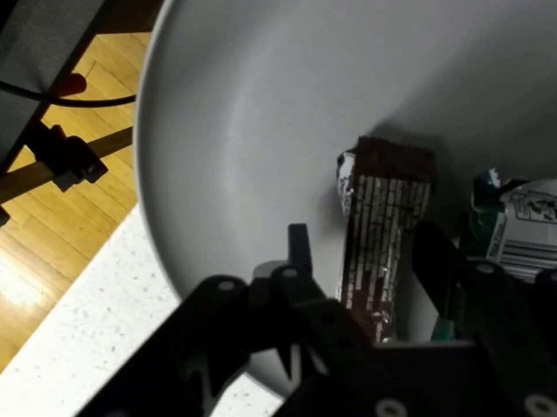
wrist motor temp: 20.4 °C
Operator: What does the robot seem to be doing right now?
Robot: Picking up a wrapped item
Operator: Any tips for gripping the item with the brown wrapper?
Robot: Close gently across its narrow sides so you don't crush it.
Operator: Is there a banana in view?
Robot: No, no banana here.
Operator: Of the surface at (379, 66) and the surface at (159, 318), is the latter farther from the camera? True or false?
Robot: true
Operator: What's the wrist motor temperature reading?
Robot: The wrist motor is at 20.4 °C.
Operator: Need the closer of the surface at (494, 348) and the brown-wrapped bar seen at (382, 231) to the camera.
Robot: The nearer one is the surface at (494, 348).
